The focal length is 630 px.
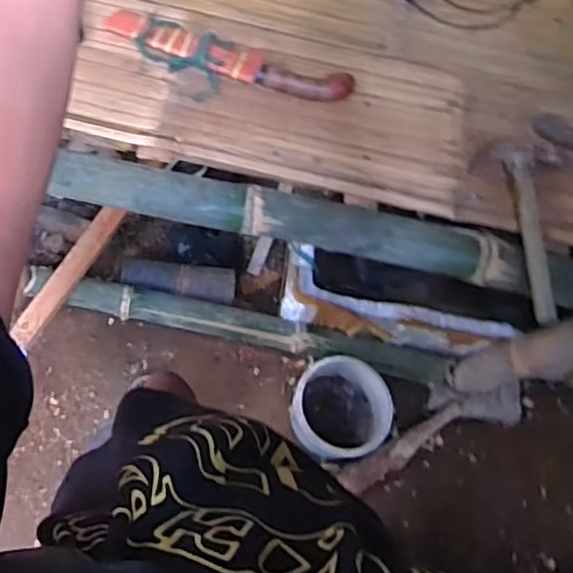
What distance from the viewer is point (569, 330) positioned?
3.881ft

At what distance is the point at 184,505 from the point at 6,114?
23.4cm

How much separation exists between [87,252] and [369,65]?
750mm

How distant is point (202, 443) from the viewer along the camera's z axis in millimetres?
427

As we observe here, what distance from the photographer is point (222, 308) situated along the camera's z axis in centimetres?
142.5

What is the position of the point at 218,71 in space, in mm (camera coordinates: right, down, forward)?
(-98, -314, 885)

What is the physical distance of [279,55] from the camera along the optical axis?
932 mm

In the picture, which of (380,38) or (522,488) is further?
(522,488)

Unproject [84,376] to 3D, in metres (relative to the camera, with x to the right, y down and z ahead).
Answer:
(-0.474, 0.212, 1.448)

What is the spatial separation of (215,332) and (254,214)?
622mm

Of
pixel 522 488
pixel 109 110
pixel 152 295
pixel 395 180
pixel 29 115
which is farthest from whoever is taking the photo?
pixel 522 488

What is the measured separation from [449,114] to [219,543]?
2.713 feet

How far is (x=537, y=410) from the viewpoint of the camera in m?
1.640

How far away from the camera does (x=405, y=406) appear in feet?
5.408

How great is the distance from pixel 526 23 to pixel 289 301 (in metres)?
0.726

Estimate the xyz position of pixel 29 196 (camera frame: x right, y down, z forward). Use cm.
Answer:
(-15.3, -5.3, 35.2)

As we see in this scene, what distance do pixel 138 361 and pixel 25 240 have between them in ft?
3.830

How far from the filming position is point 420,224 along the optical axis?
0.923m

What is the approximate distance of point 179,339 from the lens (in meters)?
1.528

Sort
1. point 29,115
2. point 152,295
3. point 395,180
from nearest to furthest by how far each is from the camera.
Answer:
point 29,115 < point 395,180 < point 152,295

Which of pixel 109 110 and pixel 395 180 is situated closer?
pixel 109 110

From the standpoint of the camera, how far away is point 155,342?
1.508 metres

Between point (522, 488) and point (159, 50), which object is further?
point (522, 488)
